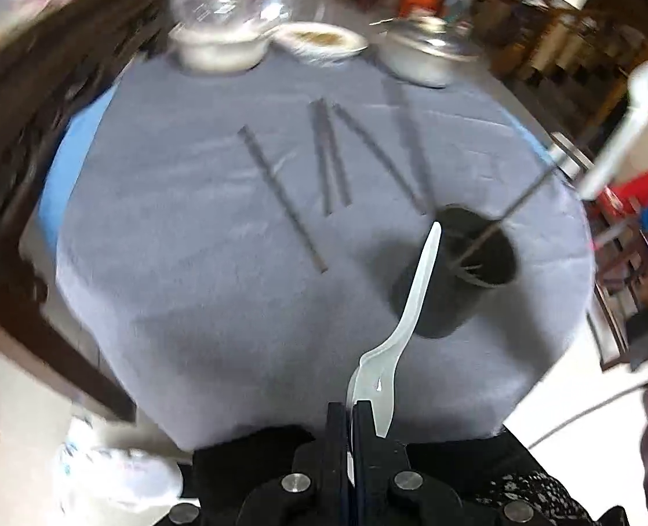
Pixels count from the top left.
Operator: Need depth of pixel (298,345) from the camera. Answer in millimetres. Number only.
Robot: 285
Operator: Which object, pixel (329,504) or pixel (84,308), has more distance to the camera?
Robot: pixel (84,308)
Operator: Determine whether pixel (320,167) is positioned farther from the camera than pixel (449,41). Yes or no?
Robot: No
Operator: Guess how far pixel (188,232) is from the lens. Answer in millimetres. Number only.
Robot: 332
